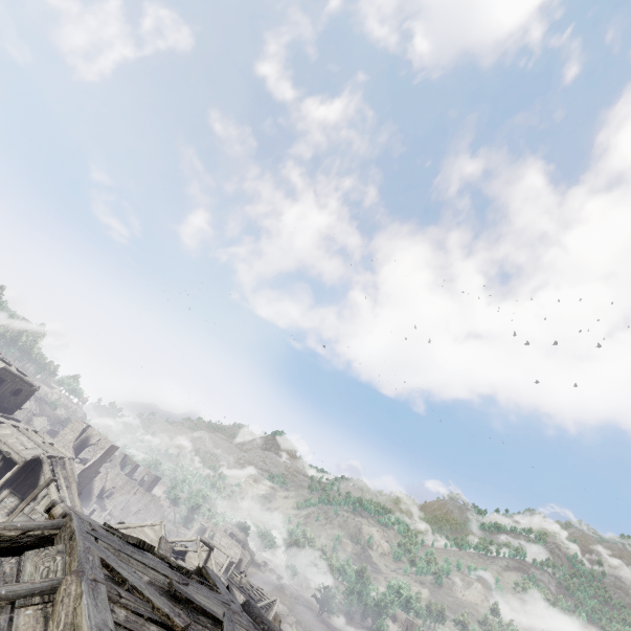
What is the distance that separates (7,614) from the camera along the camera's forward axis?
3.98m

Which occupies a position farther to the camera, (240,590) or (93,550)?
(240,590)

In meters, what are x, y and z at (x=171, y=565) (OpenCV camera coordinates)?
(-3.67, 6.36, 8.31)

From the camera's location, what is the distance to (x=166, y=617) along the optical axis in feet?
16.8

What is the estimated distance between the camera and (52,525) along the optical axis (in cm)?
640

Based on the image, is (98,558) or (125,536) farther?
(125,536)

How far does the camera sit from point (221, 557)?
5801 cm

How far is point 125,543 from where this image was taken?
23.7ft

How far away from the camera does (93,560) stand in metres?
5.30

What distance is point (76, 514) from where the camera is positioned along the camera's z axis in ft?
24.2

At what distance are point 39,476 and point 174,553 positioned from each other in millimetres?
22325

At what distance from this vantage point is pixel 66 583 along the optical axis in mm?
4487

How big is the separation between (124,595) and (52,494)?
3276 centimetres

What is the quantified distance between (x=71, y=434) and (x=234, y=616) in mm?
51933

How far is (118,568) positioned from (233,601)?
4714 mm

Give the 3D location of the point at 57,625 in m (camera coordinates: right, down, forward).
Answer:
(-3.09, 3.70, 3.89)

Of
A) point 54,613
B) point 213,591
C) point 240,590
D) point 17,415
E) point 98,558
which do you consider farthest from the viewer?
point 17,415

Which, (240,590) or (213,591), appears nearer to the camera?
(213,591)

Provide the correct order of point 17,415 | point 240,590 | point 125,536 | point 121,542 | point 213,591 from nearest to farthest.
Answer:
point 121,542
point 125,536
point 213,591
point 240,590
point 17,415

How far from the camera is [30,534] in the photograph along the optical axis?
20.1 feet

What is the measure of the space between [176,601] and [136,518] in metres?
79.5

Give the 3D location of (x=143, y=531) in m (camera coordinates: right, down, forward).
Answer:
(-16.84, 21.18, 32.17)

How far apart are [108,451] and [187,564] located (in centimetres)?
2007
